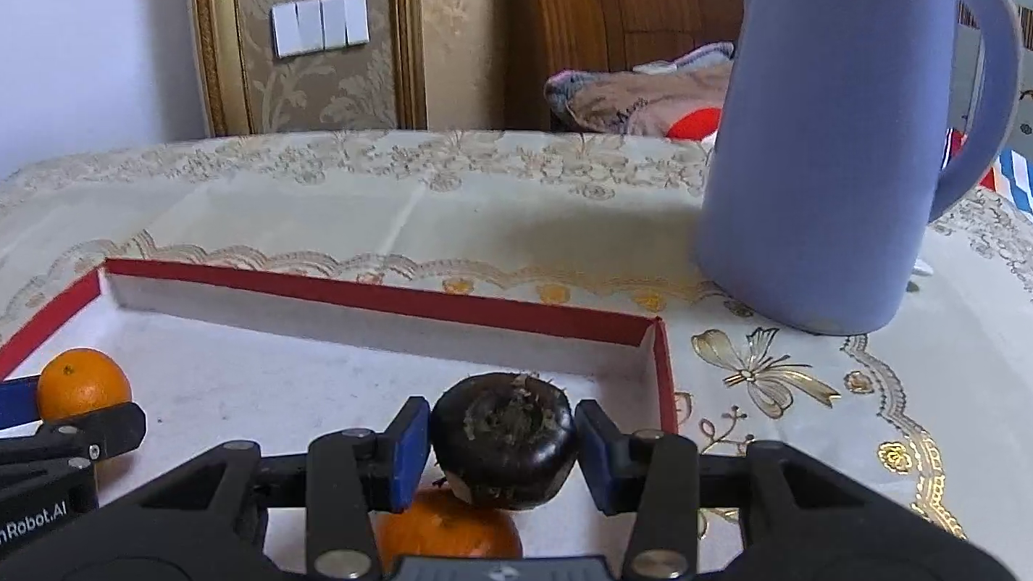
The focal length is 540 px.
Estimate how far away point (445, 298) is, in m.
0.23
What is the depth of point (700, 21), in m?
1.31
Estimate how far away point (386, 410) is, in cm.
21.8
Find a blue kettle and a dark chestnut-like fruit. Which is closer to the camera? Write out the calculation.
Blue kettle: at (828, 180), depth ≈ 23.4 cm
Dark chestnut-like fruit: at (502, 428), depth ≈ 12.3 cm
Depths: 12.3 < 23.4
Closer to the camera: dark chestnut-like fruit
